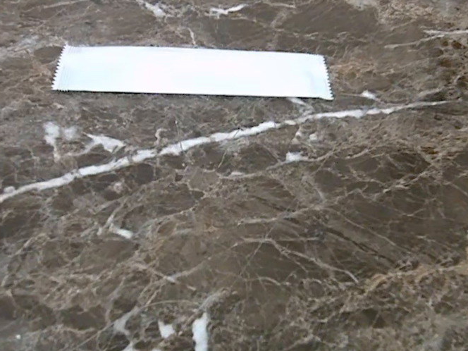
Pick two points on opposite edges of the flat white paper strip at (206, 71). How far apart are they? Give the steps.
Real size ~ 16.0 cm
Edges: (56, 67), (328, 75)
Size in the image = sqrt((328 - 56)**2 + (75 - 67)**2) = 272 px
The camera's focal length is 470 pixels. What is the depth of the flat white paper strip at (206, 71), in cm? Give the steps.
Depth = focal length * real size / size in the image = 470 * 16.0 / 272 = 27.6 cm
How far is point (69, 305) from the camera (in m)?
0.19
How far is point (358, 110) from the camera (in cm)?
27.2
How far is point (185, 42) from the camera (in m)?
0.30
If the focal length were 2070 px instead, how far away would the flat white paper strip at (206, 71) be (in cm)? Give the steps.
Depth = focal length * real size / size in the image = 2070 * 16.0 / 272 = 121.8 cm
